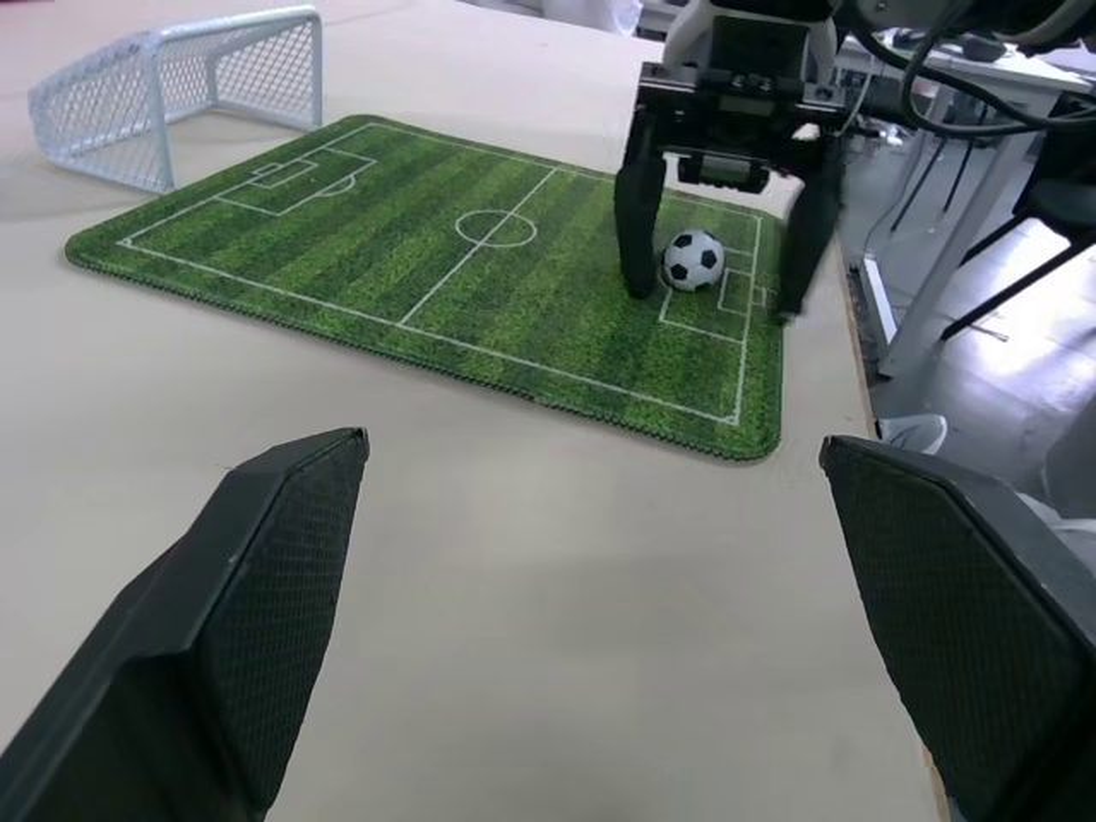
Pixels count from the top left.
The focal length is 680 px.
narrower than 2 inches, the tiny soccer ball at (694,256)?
Yes.

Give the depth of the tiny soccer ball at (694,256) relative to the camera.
About 10.0 inches.

